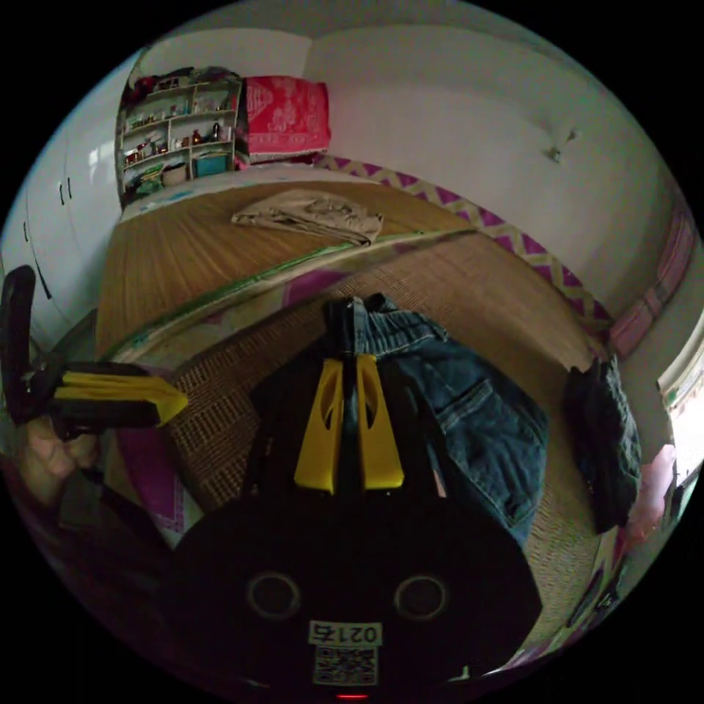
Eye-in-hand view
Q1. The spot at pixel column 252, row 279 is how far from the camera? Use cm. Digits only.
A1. 44.9

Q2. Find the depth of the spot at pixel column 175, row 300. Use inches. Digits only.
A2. 14.6

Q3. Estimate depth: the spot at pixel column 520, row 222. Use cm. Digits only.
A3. 122.5

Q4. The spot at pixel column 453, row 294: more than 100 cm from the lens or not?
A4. Nope

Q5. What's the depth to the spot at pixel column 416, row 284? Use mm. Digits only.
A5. 580

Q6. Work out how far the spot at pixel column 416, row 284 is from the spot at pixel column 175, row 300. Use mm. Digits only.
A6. 638

